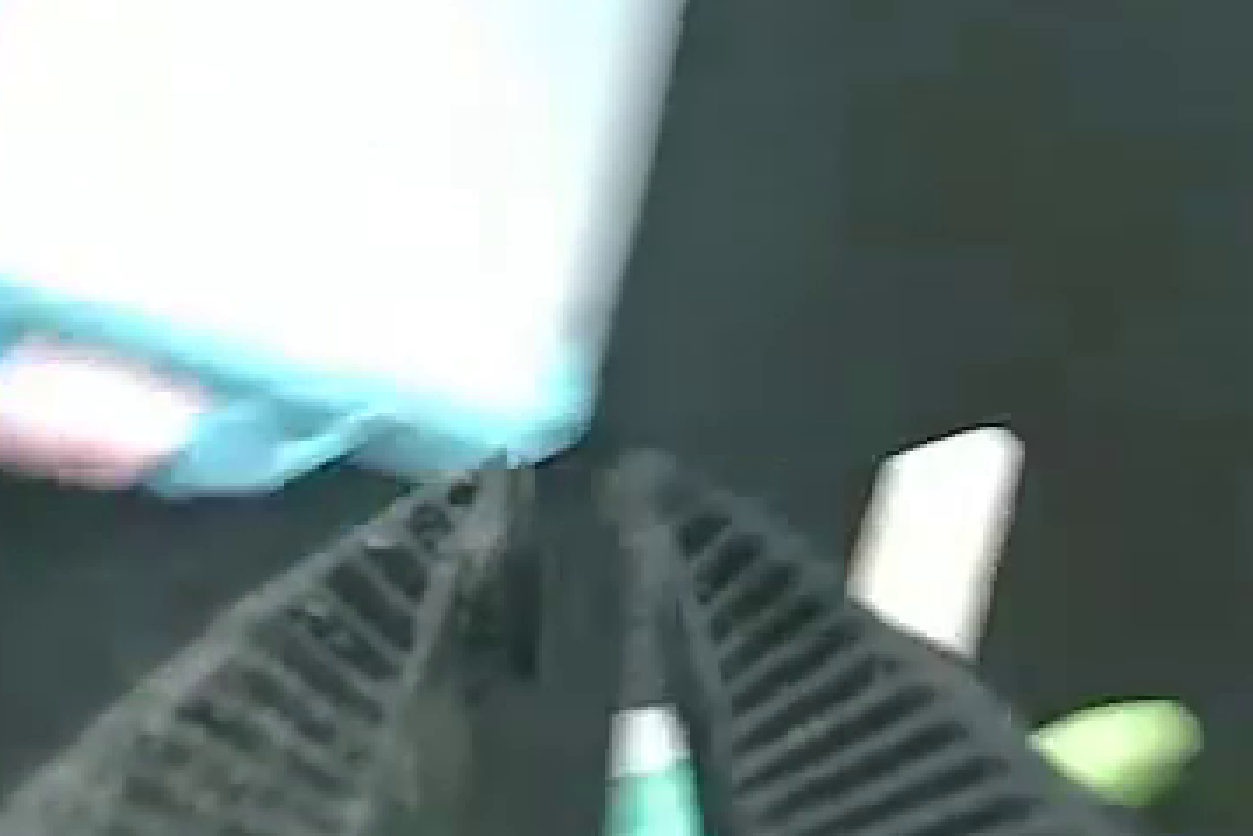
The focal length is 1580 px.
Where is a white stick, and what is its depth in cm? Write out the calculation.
Location: (939, 522)
Edge pixels: (866, 511), (1002, 547)
Span in the image = sqrt((1002 - 866)^2 + (547 - 511)^2) = 141 px
Real span ≈ 2.8 cm
Distance from the camera = focal length * real span / span in the image = 1580 * 2.8 / 141 = 31.4 cm
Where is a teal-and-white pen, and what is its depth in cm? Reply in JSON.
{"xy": [645, 823], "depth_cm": 26.4}
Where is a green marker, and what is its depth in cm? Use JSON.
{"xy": [1111, 743], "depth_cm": 28.4}
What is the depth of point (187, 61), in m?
0.31
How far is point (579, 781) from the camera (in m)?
0.27
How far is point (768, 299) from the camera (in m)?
0.32
